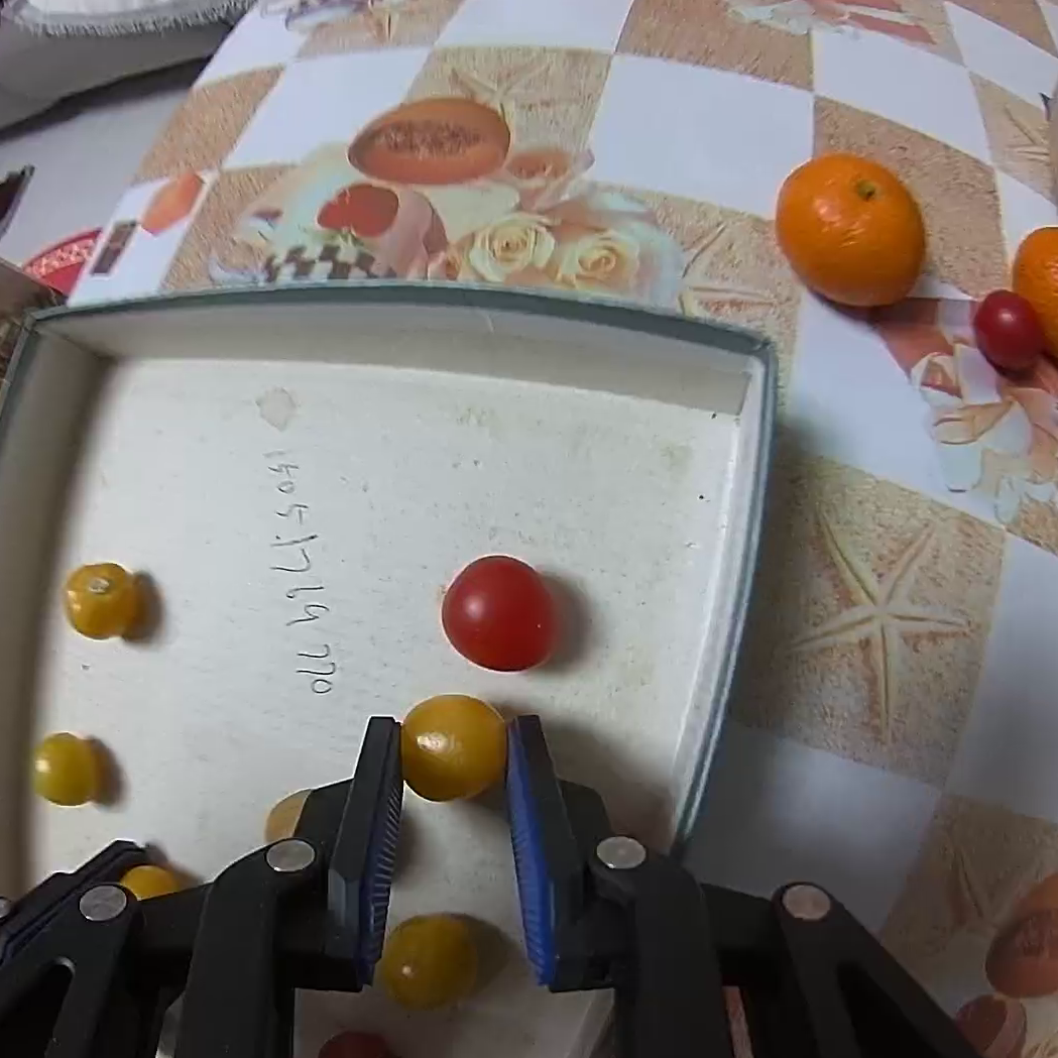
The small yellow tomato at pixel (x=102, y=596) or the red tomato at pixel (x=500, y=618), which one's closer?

the red tomato

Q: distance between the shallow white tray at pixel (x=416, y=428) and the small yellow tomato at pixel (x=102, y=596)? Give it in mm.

95 mm

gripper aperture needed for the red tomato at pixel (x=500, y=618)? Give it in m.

0.022 m

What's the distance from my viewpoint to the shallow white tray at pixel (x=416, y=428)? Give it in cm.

14.5 cm

